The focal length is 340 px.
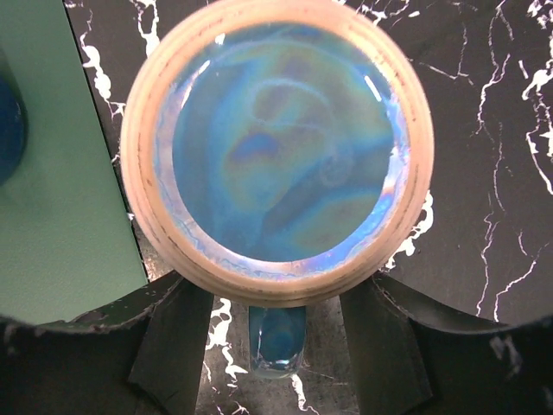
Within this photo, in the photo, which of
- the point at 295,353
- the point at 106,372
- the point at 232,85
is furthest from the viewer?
the point at 295,353

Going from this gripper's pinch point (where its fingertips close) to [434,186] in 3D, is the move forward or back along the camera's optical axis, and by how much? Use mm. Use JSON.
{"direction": "forward", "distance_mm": 57}

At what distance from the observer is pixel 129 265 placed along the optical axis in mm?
198

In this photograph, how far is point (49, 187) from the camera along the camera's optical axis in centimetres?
18.9

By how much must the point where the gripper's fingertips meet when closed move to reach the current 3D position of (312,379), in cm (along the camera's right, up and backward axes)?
(2.3, -8.9, -6.7)

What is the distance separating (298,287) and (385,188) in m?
0.034

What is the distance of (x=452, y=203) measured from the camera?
0.208m

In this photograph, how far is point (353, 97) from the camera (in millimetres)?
84

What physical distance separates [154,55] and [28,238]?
167 mm

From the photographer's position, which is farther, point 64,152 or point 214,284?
point 64,152

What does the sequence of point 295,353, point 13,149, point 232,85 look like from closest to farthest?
point 232,85 < point 295,353 < point 13,149

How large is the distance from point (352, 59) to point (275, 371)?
0.332ft

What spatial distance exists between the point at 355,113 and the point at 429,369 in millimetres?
59

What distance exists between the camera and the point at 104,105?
187 millimetres

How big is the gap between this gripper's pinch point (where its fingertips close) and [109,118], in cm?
12.4

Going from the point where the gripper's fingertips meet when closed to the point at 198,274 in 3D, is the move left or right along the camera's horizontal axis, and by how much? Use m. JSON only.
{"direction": "left", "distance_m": 0.019}

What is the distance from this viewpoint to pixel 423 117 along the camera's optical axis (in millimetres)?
86

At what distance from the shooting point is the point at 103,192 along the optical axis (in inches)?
7.54

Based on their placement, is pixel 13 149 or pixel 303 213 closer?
pixel 303 213

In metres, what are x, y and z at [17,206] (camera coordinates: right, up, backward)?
(-0.148, 0.003, -0.189)

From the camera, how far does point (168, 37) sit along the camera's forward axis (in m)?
0.081

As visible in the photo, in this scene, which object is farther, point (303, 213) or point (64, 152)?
point (64, 152)

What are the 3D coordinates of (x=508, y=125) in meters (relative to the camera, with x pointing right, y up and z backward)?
(0.139, 0.052, -0.204)

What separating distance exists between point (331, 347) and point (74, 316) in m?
0.157

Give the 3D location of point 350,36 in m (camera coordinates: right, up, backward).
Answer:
(0.017, 0.042, -0.081)

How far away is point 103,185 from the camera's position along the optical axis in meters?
0.191
